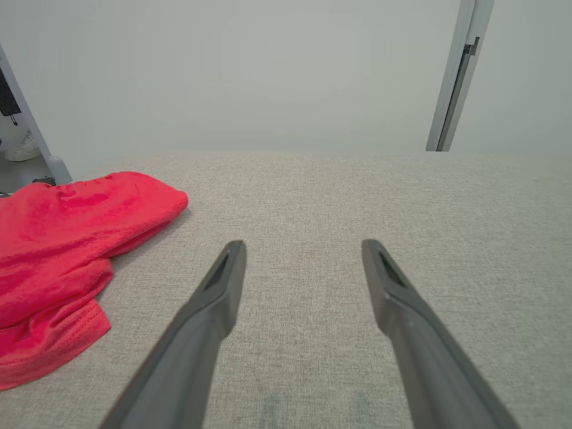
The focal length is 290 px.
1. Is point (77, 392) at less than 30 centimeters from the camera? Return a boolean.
True
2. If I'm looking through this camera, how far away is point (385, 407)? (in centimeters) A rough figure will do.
Around 15 centimeters
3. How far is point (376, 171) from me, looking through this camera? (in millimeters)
Around 360 millimeters
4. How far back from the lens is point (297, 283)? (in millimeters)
Around 219 millimeters
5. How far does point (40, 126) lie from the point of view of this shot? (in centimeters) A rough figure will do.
Around 73 centimeters
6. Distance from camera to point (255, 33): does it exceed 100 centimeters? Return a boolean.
False
